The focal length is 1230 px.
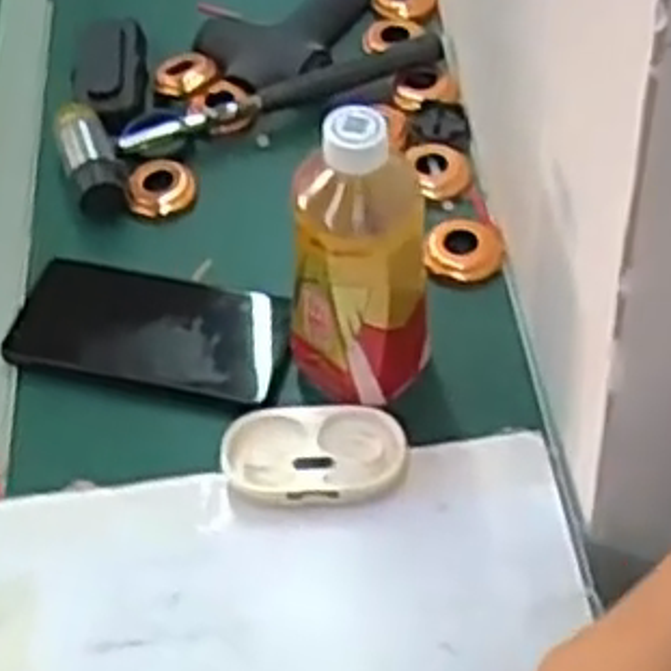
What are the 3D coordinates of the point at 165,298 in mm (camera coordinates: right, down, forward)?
(-102, -22, 737)

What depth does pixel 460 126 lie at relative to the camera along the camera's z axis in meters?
0.818

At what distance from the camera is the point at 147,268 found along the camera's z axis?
770 mm

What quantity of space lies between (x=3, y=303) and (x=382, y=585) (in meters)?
0.288

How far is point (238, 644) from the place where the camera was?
24.32 inches

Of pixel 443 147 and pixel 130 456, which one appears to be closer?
pixel 130 456

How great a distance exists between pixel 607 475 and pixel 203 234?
0.324 meters

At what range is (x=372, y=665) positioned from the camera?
1.985 feet

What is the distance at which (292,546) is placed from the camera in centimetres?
64.8

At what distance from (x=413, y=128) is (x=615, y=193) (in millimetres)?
307

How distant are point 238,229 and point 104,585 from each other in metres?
0.263

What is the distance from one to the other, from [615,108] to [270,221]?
1.157 ft

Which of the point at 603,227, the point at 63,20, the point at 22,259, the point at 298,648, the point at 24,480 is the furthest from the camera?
the point at 63,20

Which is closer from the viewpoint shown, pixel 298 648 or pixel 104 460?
pixel 298 648

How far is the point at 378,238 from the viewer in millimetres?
597

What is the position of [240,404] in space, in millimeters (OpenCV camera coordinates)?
(-53, 38, 697)

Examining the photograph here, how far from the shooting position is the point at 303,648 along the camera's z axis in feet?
2.010

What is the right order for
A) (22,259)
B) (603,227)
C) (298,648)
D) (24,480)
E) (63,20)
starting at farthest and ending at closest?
(63,20) > (22,259) > (24,480) > (298,648) > (603,227)

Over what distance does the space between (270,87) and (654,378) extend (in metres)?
0.395

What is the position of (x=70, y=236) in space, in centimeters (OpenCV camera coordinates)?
(-16.9, -6.3, 77.5)

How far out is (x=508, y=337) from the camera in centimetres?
73.0

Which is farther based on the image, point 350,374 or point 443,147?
point 443,147

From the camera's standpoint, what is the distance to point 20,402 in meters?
0.711
